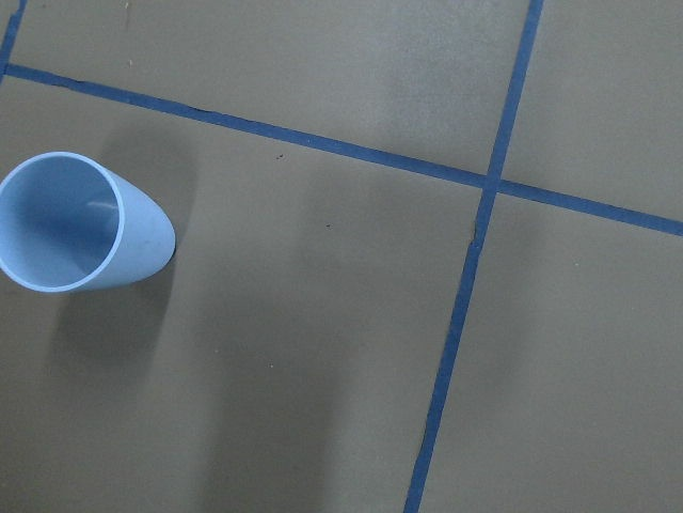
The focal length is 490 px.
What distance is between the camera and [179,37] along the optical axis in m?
0.387

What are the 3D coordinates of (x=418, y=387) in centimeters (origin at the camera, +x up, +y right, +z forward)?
(-9.5, 5.5, 35.5)

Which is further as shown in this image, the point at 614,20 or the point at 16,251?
the point at 614,20

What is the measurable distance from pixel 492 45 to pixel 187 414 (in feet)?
1.170

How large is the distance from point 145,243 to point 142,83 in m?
0.155

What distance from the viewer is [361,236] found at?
1.200 feet

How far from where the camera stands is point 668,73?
362 mm

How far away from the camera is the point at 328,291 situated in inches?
14.33

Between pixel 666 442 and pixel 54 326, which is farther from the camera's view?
pixel 54 326

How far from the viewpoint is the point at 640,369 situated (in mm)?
347

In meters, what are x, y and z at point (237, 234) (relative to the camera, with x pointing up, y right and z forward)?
(0.015, -0.079, 0.371)

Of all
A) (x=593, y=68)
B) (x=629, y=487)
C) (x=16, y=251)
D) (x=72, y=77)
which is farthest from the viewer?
(x=72, y=77)

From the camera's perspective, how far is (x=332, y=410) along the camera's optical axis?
357mm

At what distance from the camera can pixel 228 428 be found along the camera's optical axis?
14.17 inches

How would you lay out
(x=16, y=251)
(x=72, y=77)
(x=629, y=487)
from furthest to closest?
(x=72, y=77)
(x=629, y=487)
(x=16, y=251)

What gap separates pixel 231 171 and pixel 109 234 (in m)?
0.100

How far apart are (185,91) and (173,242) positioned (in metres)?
0.119

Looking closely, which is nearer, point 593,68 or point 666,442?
point 666,442

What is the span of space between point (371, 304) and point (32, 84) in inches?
12.57

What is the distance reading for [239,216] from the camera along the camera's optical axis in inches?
14.66

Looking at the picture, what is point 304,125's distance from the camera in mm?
375

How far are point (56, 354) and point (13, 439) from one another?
0.071 metres

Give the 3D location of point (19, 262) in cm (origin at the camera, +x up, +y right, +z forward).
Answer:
(-0.4, -18.6, 28.3)
